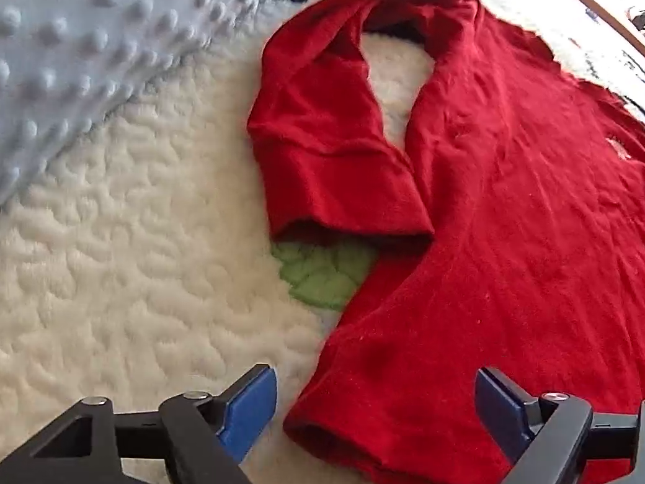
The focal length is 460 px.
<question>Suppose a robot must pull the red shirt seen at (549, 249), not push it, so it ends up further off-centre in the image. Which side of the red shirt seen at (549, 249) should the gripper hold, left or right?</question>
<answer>Right.</answer>
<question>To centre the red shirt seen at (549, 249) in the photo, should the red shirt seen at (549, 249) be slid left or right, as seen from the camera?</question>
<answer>Left.</answer>
